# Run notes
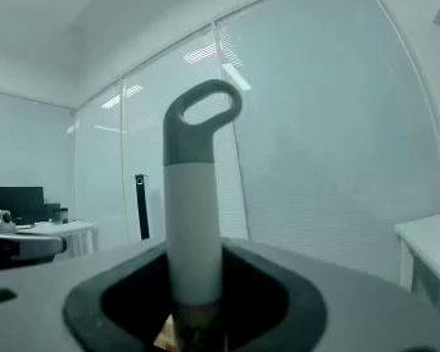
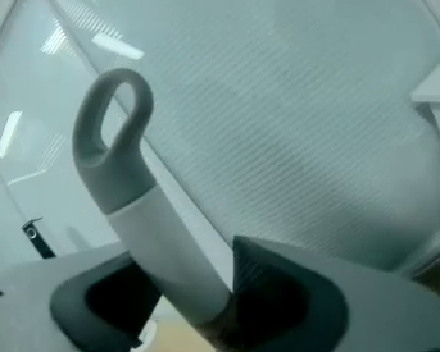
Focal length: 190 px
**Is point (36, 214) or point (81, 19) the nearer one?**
point (81, 19)

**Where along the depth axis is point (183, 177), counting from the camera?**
0.676 m

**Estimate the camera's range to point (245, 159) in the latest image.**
0.625 m

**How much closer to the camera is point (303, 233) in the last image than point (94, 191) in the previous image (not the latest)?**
1.338 m

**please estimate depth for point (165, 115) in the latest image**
0.606 m

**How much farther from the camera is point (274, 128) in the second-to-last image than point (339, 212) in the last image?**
0.458 m

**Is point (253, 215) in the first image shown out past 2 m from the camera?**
no

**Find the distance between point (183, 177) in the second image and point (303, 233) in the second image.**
0.484 m

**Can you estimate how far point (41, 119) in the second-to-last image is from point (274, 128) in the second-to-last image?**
2.807 m

